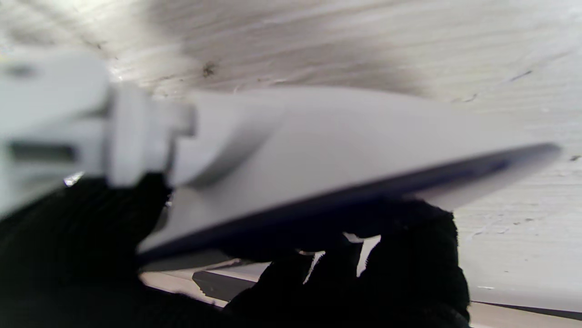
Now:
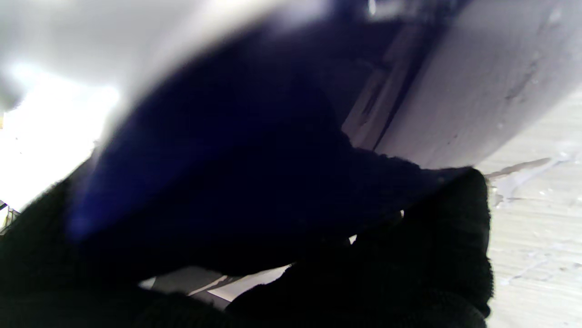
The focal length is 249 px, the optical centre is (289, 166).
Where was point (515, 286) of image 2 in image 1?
[477, 240]
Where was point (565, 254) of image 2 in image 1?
[516, 213]
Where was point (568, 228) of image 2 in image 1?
[515, 194]
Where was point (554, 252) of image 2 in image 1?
[506, 212]
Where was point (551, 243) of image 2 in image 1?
[503, 206]
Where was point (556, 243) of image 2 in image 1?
[507, 206]
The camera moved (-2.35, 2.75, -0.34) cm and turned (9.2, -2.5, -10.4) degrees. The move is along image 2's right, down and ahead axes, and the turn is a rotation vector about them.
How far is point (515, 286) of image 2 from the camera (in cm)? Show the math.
Match in image 1: (477, 240)
Lens distortion: small
Without the rotation = (477, 240) rotated by (-9.2, 2.5, 10.4) degrees = (488, 328)
Parallax in y = 328 - 286 = 42 px
Pixels from centre = 328 - 166 = 162 px
Depth = (focal length * move down - pixels from centre * move ahead) / parallax = (249 * 2.75 - 162 * (-0.34)) / 42 = (684.75 - (-55.08)) / 42 = 739.83 / 42 = 17.6 cm
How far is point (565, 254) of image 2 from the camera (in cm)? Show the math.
Match in image 1: (516, 213)
Lens distortion: too large to triangulate
Estimated depth ≈ 14.6 cm
